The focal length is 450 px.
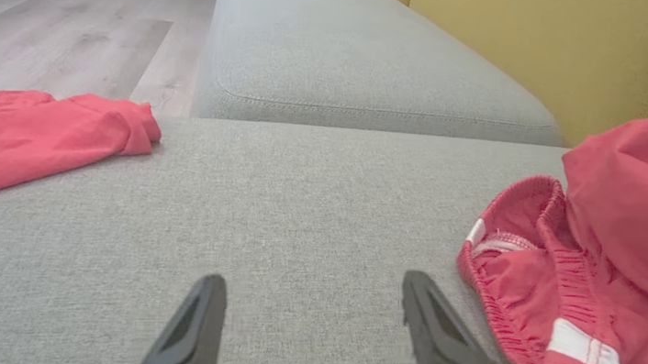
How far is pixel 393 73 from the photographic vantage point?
0.70m

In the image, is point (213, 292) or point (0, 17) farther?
point (0, 17)

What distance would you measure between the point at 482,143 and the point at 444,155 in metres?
0.08

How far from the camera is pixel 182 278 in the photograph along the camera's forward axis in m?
0.23

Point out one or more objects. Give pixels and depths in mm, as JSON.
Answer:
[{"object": "pale wooden floor", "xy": [27, 18], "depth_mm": 2001}]

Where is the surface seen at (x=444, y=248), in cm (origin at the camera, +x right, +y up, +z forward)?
(7.5, -4.2, 28.0)

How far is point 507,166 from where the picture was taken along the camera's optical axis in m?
0.41

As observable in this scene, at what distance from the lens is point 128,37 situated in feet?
6.47

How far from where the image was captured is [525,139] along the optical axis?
0.69m

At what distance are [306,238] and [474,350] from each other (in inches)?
7.71

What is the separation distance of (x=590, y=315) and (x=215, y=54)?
0.70 metres

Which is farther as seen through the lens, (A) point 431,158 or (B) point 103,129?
(A) point 431,158

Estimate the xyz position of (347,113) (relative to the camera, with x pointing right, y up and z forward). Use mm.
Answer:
(31, 92, 631)

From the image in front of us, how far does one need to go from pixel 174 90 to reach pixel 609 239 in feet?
4.92

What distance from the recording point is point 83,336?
19.0 cm

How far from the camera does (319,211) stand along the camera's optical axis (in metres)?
0.30

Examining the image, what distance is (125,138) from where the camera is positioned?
33.2 cm

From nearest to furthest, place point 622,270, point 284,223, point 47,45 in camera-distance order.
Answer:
point 622,270
point 284,223
point 47,45
